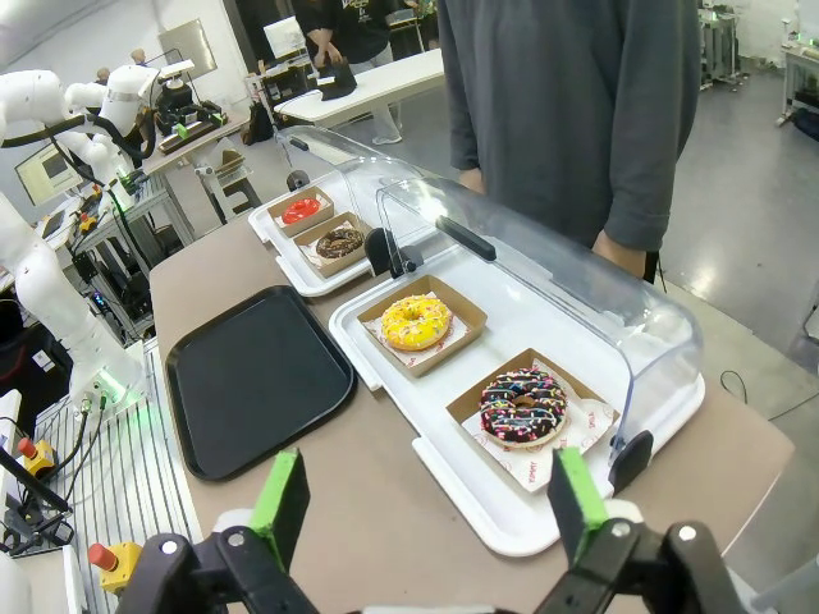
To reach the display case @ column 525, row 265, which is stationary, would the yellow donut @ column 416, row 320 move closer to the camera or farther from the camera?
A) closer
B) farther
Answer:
A
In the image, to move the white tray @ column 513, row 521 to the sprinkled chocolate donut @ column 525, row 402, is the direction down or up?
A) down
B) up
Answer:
B
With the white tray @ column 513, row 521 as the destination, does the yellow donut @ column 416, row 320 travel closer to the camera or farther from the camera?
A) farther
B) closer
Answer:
B
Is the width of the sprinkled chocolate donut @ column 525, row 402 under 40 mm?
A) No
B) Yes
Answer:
A
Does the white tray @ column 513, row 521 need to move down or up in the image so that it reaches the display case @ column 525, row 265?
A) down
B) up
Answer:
B
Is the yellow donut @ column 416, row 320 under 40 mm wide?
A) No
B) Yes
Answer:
A
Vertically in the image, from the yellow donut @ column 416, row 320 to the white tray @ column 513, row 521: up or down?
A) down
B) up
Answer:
A
